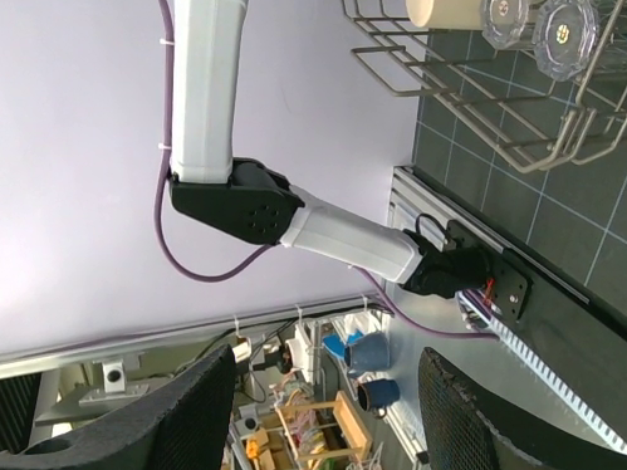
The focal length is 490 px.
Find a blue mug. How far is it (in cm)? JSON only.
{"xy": [368, 353], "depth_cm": 109.8}
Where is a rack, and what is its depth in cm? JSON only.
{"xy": [581, 131], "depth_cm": 37.0}
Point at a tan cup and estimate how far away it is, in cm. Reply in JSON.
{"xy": [452, 8], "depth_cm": 48.2}
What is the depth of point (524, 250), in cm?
65.5
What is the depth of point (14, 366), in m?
0.866
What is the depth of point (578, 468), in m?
0.047
